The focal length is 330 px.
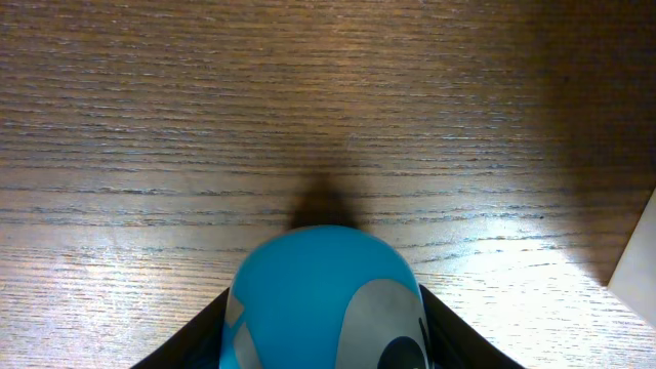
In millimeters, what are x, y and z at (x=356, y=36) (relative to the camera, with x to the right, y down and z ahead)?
(7, -42, 94)

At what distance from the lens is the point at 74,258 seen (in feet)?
0.38

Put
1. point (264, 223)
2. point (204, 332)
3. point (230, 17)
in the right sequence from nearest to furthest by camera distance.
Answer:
point (204, 332)
point (230, 17)
point (264, 223)

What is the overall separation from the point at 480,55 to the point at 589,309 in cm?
10.5

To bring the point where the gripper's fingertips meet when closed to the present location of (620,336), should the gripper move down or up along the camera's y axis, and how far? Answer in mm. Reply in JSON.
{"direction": "down", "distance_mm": 26}

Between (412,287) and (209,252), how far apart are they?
2.83 inches

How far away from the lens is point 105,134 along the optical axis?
102 mm

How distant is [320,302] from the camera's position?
0.227 feet

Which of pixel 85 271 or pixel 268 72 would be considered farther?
pixel 85 271

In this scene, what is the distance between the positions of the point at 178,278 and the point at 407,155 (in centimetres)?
9.1

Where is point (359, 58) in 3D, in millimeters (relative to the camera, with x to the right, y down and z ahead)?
(9, -36, 96)

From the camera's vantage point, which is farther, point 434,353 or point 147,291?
point 147,291

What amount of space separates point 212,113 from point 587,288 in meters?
0.14

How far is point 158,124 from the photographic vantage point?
0.333 feet

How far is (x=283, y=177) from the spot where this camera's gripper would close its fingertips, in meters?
0.04

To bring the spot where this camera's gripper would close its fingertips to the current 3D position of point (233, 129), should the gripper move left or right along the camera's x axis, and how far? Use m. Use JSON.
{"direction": "left", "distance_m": 0.029}

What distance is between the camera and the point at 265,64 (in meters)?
0.10

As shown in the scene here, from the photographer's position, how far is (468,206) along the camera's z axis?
0.11 metres

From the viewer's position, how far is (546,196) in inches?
4.32

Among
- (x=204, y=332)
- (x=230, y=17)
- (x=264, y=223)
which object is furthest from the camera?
(x=264, y=223)

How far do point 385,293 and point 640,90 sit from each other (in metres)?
0.10

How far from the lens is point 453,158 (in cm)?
10.5

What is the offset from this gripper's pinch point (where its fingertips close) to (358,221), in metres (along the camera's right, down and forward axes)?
(0.011, -0.021, 0.017)

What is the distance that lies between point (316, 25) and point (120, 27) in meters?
0.06

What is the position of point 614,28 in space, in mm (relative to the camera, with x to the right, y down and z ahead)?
(80, -44, 92)

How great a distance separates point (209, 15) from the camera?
9.1cm
